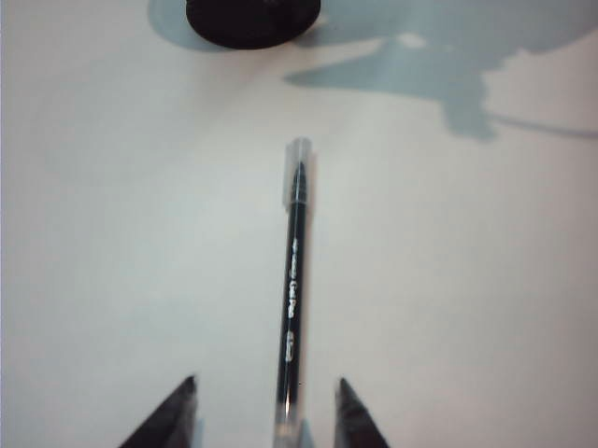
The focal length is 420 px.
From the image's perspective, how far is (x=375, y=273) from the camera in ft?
0.590

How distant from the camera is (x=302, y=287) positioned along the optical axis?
175mm

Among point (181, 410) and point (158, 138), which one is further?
point (158, 138)

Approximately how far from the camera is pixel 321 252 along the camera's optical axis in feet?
0.606

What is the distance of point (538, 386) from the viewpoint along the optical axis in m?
0.156

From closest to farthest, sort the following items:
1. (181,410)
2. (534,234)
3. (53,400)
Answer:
(181,410)
(53,400)
(534,234)

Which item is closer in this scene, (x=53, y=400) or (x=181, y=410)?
(x=181, y=410)

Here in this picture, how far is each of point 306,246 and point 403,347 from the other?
0.058 meters

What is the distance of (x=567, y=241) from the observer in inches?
7.28

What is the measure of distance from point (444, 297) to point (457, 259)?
0.063 ft

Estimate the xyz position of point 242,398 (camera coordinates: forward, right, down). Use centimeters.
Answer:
(15.7, -2.4, 6.4)

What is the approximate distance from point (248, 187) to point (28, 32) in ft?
0.618

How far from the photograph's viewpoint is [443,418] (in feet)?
0.499

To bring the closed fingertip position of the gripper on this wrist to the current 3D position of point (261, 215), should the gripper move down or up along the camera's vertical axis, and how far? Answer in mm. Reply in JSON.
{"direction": "up", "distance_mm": 43}

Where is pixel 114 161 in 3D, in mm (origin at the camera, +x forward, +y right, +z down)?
(212, -96, -32)

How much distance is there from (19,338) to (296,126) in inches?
6.09

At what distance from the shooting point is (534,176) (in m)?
0.202

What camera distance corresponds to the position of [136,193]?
20.2 centimetres

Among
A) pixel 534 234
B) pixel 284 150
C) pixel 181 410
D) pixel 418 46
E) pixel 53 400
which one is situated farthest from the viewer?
pixel 418 46

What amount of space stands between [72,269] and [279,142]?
0.366ft

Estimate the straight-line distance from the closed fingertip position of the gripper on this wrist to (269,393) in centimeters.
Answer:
6.7

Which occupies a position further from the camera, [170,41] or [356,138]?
[170,41]

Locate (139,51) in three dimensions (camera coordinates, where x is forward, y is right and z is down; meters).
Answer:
(0.253, -0.099, -0.103)

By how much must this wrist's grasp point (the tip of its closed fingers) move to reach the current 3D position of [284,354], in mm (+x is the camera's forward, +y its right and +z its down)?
(65, 1, 11)

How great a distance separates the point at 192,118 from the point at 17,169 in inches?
3.49

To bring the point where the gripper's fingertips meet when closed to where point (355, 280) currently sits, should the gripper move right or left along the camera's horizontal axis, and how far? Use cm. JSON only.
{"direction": "right", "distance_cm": 3.0}

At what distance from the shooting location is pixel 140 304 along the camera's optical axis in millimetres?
175
